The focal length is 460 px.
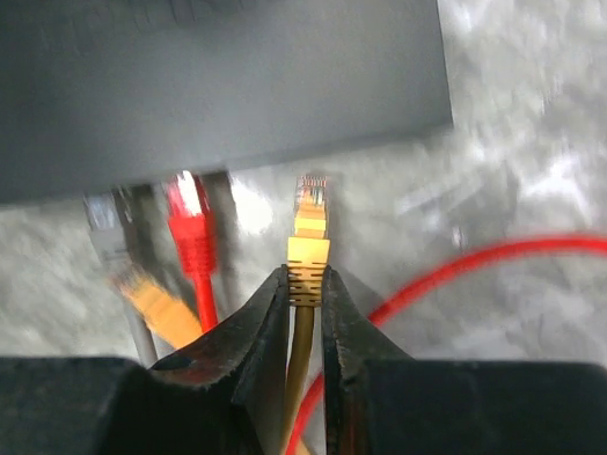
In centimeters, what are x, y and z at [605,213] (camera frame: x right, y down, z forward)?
(9.9, -0.5, 14.5)

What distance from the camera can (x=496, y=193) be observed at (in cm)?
14.9

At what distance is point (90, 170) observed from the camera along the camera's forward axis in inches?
5.68

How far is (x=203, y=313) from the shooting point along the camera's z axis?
0.516 ft

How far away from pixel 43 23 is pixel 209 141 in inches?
2.40

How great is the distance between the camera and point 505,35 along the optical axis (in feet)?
0.460

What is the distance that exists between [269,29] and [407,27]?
3.8 cm

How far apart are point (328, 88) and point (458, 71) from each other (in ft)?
0.154

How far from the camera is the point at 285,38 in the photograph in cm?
12.8

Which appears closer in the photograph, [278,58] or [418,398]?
[418,398]

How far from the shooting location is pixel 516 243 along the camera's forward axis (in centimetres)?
15.0

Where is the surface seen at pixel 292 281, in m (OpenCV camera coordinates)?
(-0.003, 0.017, 0.142)

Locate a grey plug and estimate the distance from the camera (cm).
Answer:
(103, 227), 15.9 cm

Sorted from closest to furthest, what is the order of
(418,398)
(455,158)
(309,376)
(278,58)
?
(418,398) < (278,58) < (455,158) < (309,376)

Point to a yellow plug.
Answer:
[309,234]

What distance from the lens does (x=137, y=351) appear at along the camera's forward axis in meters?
0.173

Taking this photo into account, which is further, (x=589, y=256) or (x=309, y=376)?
(x=309, y=376)

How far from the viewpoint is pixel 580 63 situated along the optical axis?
0.453 feet

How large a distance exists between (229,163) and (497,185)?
87mm

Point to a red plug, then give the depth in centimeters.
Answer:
[189, 227], 15.0 centimeters
